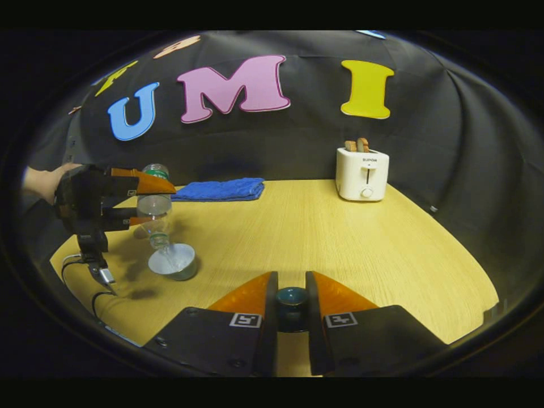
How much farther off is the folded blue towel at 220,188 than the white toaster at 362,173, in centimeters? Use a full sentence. The front-to-back separation from the white toaster at 362,173 back to the folded blue towel at 220,188 is 22 cm.
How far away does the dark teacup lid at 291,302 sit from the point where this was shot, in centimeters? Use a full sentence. The camera is separated from the dark teacup lid at 291,302 by 10 cm.
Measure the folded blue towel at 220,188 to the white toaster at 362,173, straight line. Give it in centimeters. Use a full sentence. The white toaster at 362,173 lies at a distance from the folded blue towel at 220,188 of about 47 cm.
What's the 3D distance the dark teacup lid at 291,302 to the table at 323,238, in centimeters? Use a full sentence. The Euclidean distance from the dark teacup lid at 291,302 to the table at 323,238 measures 25 cm.
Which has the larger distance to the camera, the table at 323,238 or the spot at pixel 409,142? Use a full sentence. Comparing how far the table at 323,238 and the spot at pixel 409,142 are from the camera, the farther is the spot at pixel 409,142.
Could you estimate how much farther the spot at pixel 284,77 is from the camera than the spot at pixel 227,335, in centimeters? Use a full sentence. Along the optical axis, the spot at pixel 284,77 is offset behind the spot at pixel 227,335 by 38 cm.
